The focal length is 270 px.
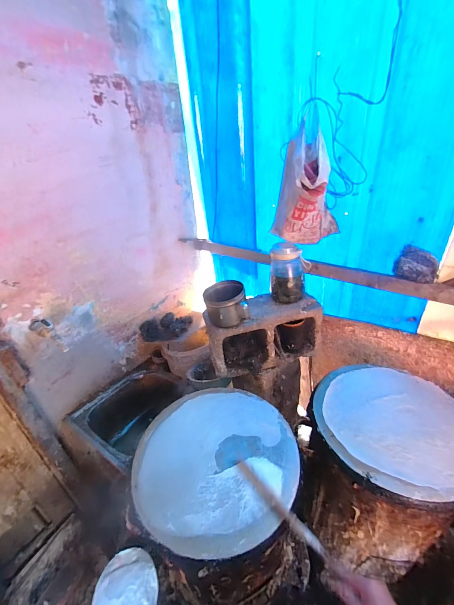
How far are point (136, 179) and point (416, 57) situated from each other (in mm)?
861

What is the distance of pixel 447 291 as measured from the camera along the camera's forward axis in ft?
2.505

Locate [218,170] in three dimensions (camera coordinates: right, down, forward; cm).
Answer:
(-3.4, -51.4, 106.4)

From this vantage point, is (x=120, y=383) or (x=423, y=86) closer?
(x=423, y=86)

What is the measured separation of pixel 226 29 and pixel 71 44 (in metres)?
0.451

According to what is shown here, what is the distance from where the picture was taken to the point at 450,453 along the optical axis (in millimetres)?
614

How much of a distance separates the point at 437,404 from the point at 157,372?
97.7 cm

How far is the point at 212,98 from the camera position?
95.6 cm

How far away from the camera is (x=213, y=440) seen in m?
0.654

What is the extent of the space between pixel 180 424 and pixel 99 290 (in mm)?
576

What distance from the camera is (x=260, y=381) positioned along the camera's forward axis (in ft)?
3.042

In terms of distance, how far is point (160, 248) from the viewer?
119.8 cm

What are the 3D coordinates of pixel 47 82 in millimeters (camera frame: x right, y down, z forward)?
(-482, -591, 736)

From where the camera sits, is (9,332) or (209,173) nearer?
(9,332)

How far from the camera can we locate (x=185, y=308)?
4.592 ft

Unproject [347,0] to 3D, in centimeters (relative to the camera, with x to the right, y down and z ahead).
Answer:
(28.9, -72.2, 65.5)

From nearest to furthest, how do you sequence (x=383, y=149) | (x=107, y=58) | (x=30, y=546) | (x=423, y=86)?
(x=423, y=86), (x=383, y=149), (x=107, y=58), (x=30, y=546)

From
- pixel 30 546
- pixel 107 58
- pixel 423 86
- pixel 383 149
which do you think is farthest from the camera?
pixel 30 546

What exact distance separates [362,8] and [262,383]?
1030 mm

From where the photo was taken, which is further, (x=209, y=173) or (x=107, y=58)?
(x=209, y=173)

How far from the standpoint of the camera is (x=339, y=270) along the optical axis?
3.057 ft

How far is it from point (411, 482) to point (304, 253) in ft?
2.370

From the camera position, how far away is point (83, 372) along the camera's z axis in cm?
103.3
